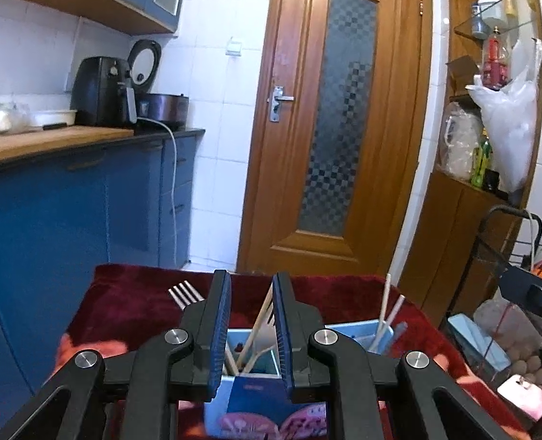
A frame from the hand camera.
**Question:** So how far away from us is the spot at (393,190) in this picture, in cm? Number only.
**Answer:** 146.7

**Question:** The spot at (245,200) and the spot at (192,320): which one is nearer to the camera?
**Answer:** spot at (192,320)

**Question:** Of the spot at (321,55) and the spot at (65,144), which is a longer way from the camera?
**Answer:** spot at (321,55)

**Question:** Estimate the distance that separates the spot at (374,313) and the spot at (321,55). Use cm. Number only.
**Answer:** 125.4

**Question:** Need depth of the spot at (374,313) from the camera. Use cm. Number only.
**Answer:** 49.4

